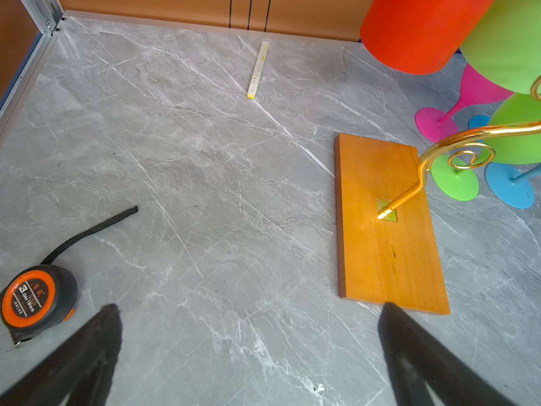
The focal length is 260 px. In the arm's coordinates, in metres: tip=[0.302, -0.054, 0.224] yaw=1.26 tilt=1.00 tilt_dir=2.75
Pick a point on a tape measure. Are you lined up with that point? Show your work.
Tape measure: pixel (35, 300)
Spot straight below the gripper: (224, 330)
Offset right in the picture ≈ -0.174 m
Offset up in the picture ≈ 0.023 m
Picture right, in the arm's axes = (cos(yaw), sin(yaw)) = (cos(1.26), sin(1.26)) = (0.306, 0.952)
Picture up, in the arm's axes = (-sin(yaw), cos(yaw)) = (-0.952, 0.306)
Move = offset right * picture right + offset up * picture up = -0.174 * (0.306, 0.952) + 0.023 * (-0.952, 0.306) = (-0.075, -0.159) m
Goal = tip + move = (0.302, -0.054) + (-0.075, -0.159) = (0.227, -0.213) m
Length of the move = sqrt((-0.075)^2 + (-0.159)^2) = 0.176 m
Lined up (within 0.02 m)? 0.176 >= 0.02, so no
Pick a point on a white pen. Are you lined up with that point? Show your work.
White pen: pixel (257, 70)
Spot straight below the gripper: (224, 330)
Offset right in the picture ≈ 0.041 m
Offset up in the picture ≈ 0.361 m
Picture right, in the arm's axes = (cos(yaw), sin(yaw)) = (cos(1.26), sin(1.26)) = (0.306, 0.952)
Picture up, in the arm's axes = (-sin(yaw), cos(yaw)) = (-0.952, 0.306)
Move = offset right * picture right + offset up * picture up = 0.041 * (0.306, 0.952) + 0.361 * (-0.952, 0.306) = (-0.331, 0.149) m
Goal = tip + move = (0.302, -0.054) + (-0.331, 0.149) = (-0.029, 0.095) m
Length of the move = sqrt((-0.331)^2 + 0.149^2) = 0.363 m
Lined up (within 0.02 m)? 0.363 >= 0.02, so no
